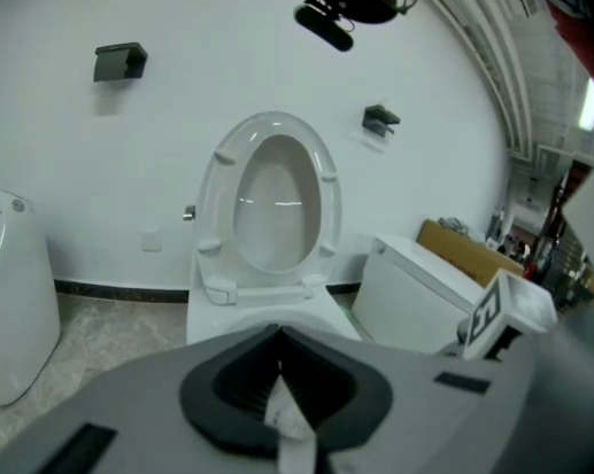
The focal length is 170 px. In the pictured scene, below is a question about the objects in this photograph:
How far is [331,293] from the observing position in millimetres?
1074

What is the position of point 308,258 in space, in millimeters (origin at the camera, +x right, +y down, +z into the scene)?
(28, 53, 421)

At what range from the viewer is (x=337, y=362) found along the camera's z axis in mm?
63

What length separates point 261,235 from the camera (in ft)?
1.394

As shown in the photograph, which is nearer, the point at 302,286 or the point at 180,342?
the point at 302,286

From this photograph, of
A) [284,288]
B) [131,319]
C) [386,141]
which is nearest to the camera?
[284,288]

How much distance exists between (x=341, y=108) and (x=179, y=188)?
30.39 inches

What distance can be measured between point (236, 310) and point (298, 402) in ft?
1.015

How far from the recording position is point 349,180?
837 millimetres

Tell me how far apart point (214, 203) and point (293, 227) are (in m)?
0.210

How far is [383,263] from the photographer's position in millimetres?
821

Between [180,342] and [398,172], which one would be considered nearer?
[180,342]

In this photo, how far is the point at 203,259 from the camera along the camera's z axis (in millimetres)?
323

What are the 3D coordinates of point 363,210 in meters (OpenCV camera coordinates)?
(0.368, -0.147, 0.938)

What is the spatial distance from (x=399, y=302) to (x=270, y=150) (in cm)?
80.2

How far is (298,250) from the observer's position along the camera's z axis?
45.6 centimetres

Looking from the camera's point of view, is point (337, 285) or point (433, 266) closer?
point (433, 266)

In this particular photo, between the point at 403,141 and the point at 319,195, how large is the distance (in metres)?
0.866

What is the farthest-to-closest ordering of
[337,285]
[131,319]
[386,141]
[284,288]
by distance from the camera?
[337,285], [386,141], [131,319], [284,288]

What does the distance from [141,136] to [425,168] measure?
1550 millimetres

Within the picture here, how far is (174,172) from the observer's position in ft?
1.775

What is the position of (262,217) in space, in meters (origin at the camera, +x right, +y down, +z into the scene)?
(-0.084, -0.049, 0.420)

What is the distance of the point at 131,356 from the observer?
0.395m
